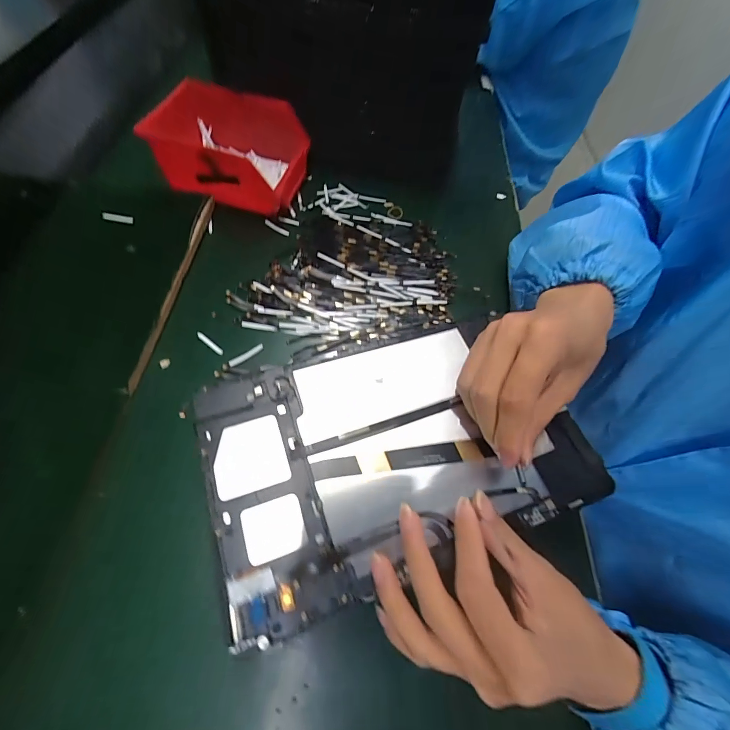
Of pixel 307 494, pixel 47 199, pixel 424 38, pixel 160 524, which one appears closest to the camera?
pixel 307 494

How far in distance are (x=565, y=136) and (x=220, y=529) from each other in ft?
3.094

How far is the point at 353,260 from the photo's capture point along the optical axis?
14.69 inches

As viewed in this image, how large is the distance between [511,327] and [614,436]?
5.90 inches

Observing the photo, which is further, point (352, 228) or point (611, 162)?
point (352, 228)

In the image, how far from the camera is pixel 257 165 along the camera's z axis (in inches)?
16.87

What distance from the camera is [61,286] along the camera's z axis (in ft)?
1.581

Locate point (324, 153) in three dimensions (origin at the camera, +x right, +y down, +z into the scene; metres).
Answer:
(-0.049, -0.258, 0.440)

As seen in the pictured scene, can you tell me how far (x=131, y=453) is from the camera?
0.863 feet

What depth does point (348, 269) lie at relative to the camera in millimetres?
365

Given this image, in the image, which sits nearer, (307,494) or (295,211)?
(307,494)

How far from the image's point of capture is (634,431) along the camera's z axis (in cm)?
27.0

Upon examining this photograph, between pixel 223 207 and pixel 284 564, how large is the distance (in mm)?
372

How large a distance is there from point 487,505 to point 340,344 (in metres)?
0.186

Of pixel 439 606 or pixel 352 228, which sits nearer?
pixel 439 606

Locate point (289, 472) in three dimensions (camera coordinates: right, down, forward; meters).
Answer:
(-0.045, 0.065, 0.218)

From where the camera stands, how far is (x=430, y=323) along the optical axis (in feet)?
1.130

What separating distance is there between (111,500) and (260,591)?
13.9 centimetres

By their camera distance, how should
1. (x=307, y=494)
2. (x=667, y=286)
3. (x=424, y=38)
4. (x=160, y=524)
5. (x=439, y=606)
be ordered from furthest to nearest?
(x=424, y=38) → (x=667, y=286) → (x=160, y=524) → (x=307, y=494) → (x=439, y=606)

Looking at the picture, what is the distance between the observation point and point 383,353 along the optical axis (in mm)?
266

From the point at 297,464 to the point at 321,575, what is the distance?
6.1 centimetres

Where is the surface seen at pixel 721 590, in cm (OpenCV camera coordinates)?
(23.9, 15.1, 24.2)

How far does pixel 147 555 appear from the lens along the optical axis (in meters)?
0.243
